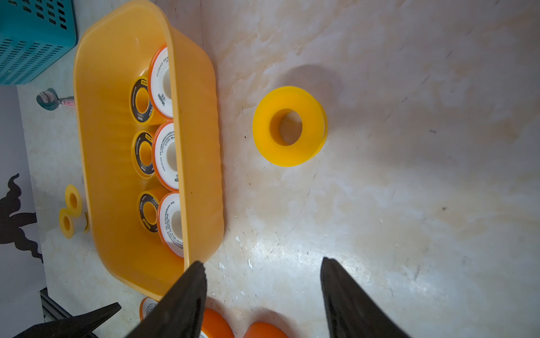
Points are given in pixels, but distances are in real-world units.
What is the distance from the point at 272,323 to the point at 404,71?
248 mm

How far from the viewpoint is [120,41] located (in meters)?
0.200

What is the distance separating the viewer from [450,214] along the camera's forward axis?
0.424 ft

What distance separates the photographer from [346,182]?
0.157 m

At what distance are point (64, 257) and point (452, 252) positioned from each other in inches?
27.69

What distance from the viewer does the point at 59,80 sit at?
0.374 m

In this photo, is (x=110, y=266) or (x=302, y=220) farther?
(x=110, y=266)

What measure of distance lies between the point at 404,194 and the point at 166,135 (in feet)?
0.756

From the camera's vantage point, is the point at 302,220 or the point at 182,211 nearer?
the point at 182,211

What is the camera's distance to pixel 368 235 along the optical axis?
153mm

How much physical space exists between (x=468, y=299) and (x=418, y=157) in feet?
0.315

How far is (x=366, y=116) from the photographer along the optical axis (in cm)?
14.6

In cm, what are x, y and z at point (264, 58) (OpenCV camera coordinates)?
(0.0, -9.2, 17.8)

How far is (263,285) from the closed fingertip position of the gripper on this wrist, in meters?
0.129

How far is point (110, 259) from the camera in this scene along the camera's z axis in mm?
222

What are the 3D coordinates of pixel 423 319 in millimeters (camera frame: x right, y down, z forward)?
(120, 109, 142)

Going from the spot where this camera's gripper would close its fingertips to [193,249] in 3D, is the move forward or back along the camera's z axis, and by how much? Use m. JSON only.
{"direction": "forward", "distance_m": 0.067}

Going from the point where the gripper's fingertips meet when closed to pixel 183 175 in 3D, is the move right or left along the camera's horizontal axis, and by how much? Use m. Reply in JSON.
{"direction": "left", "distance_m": 0.065}

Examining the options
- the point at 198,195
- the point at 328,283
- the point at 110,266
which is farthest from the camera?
the point at 110,266

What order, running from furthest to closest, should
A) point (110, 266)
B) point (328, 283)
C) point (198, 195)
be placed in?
point (110, 266)
point (198, 195)
point (328, 283)

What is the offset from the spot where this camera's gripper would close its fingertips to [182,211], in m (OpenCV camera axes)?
(-0.067, -0.015, 0.059)

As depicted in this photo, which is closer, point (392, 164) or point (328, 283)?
point (328, 283)

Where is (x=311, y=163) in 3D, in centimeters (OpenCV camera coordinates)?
(4.2, -0.1, 16.8)

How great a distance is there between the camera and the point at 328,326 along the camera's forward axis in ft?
0.282

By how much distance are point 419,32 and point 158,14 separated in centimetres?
18.9

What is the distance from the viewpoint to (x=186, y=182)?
6.09 inches

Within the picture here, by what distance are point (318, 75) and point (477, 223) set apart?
0.146m
